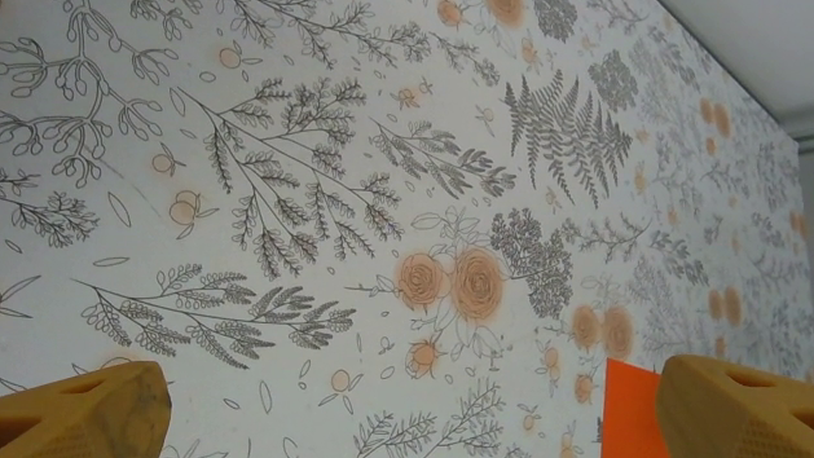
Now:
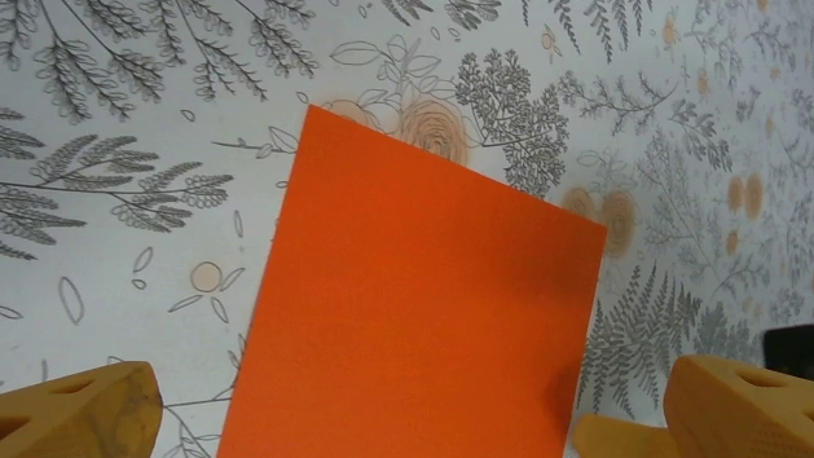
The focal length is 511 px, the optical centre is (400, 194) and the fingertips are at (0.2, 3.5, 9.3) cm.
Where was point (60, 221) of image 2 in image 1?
[262, 343]
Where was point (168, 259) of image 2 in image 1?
[319, 368]
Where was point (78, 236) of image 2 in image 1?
[270, 353]
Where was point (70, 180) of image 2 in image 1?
[268, 316]
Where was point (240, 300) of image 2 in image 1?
[360, 398]
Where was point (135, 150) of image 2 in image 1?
[302, 295]
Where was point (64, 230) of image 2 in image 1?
[263, 349]
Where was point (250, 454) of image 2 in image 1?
out of view
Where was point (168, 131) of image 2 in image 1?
[320, 281]
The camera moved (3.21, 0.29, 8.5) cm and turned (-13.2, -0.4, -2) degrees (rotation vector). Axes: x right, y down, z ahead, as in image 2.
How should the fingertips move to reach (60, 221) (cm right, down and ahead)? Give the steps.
In image 1: (262, 343)
Lens distortion: small
Corrected for the turn = (262, 343) rotated by (13.2, 0.4, 2) degrees = (268, 217)
Shift in x = 268 − 60 = 208 px
Pixels from centre = 268 − 400 = -132 px
Depth = (focal length × move right − pixels from centre × move ahead) / shift = (511 × 3.21 − (-132) × 8.5) / 208 = (1640.31 − (-1122)) / 208 = 2762.31 / 208 = 13.3 cm
Right of the camera ≈ -9.0 cm
Down from the camera ≈ 0.7 cm
From the fingertips = (right, down, depth) − fingertips = (-9.0, 0.7, 13.3) − (0.2, 3.5, 9.3) = (-9.2, -2.8, 4.0) cm
Would closing now pinch that exact spot? no
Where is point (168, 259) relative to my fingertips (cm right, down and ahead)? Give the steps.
In image 1: (319, 368)
Lens distortion: small
Corrected for the turn = (319, 368) rotated by (13.2, 0.4, 2) degrees = (323, 241)
Shift in x = 323 − 168 = 155 px
Pixels from centre = 323 − 400 = -77 px
Depth = (focal length × move right − pixels from centre × move ahead) / shift = (511 × 3.21 − (-77) × 8.5) / 155 = (1640.31 − (-654.5)) / 155 = 2294.81 / 155 = 14.8 cm
Right of the camera = (x − centre x) × depth / focal length = (168 − 400) × 14.8 / 511 = -6.7 cm
Down from the camera = (y − centre y) × depth / focal length = (259 − 194) × 14.8 / 511 = 1.9 cm
From the fingertips = (right, down, depth) − fingertips = (-6.7, 1.9, 14.8) − (0.2, 3.5, 9.3) = (-6.9, -1.6, 5.5) cm
Would closing now pinch that exact spot? no
